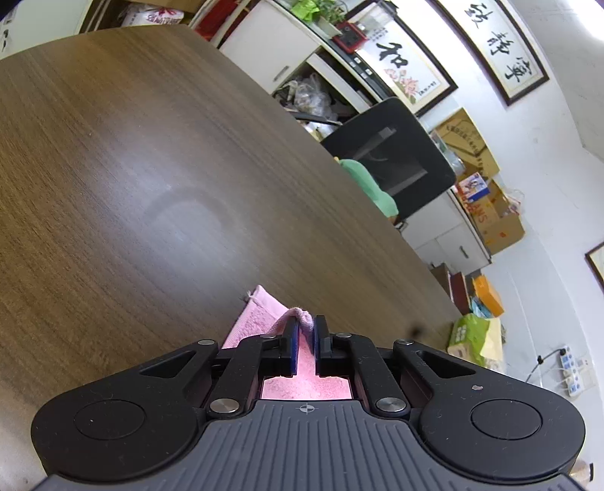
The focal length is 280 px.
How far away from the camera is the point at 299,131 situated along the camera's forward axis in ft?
1.430

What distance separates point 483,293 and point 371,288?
3.837ft

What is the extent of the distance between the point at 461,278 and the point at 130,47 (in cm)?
150.4

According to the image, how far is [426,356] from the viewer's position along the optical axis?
0.272 feet

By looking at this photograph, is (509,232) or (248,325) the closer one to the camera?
(248,325)

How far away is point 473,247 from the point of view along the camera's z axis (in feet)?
5.102

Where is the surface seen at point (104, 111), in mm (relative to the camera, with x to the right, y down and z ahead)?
(-186, -132, 181)

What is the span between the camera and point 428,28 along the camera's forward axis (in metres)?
1.237

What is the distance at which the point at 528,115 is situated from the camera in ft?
4.485

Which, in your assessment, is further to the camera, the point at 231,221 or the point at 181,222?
the point at 231,221

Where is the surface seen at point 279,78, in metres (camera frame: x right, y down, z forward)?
(-0.142, -0.876, 1.189)

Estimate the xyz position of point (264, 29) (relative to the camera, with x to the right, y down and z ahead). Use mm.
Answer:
(-215, -1102, 1030)

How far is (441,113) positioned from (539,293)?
4.292 ft

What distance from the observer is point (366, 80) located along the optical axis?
4.036ft

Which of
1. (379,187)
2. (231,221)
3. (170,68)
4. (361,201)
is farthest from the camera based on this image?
(379,187)

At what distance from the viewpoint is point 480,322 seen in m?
0.525

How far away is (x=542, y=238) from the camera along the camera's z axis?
52.51 inches

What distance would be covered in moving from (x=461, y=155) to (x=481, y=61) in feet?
2.390

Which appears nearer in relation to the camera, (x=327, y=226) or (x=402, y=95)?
(x=327, y=226)

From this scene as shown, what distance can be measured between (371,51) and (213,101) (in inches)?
65.06

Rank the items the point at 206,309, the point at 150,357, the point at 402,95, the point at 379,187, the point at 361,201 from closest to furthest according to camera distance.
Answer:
the point at 150,357 → the point at 206,309 → the point at 361,201 → the point at 379,187 → the point at 402,95

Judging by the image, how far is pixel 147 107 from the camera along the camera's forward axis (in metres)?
0.222

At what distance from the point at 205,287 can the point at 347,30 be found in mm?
1641
